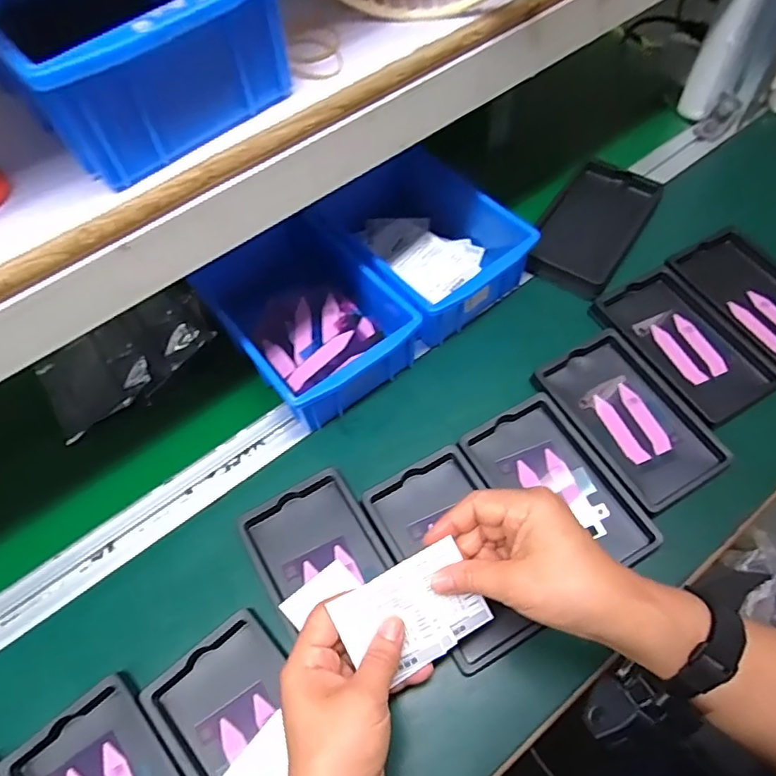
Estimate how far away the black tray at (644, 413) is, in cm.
46.8
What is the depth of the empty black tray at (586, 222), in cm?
55.6
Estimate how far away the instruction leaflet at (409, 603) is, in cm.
34.1
